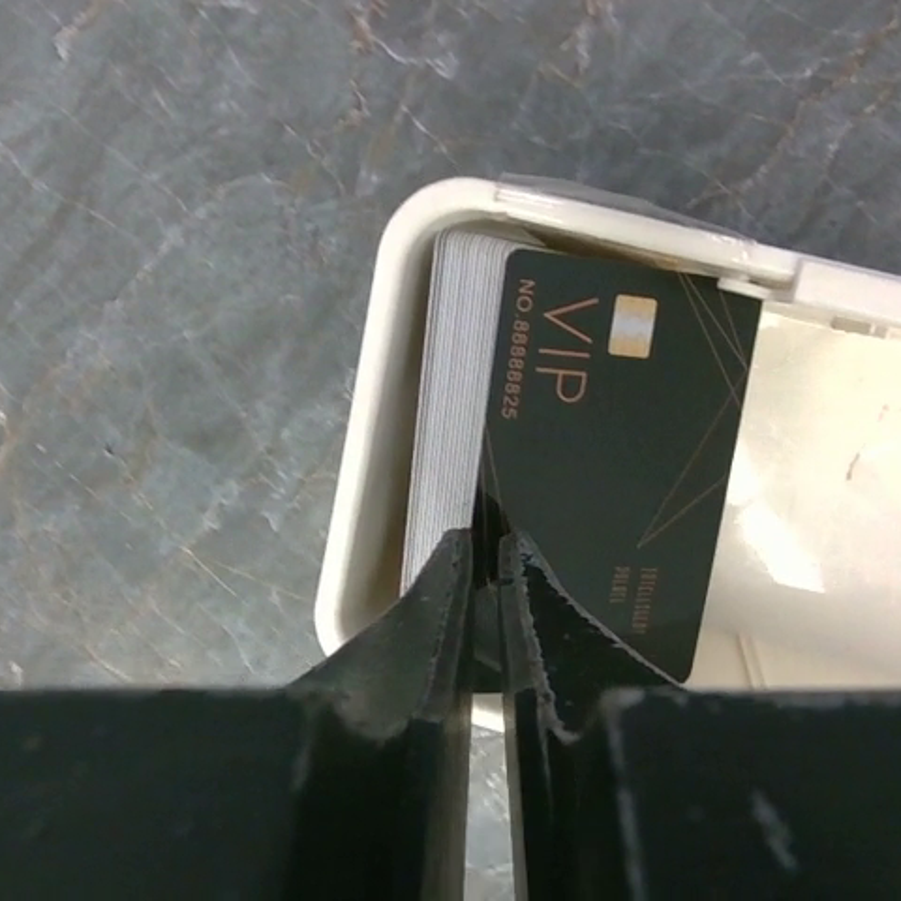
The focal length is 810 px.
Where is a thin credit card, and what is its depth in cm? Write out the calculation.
Position in the image: (624, 348)
Endpoints: (484, 439), (726, 484)
Span in the image = √((726 - 484)² + (484 - 439)²) = 246 px
Physical span ≈ 4.8 cm
Distance = focal length · physical span / span in the image = 810 · 4.8 / 246 = 15.8 cm
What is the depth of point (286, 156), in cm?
20.4
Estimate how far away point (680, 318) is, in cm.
14.8
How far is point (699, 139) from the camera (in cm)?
18.7
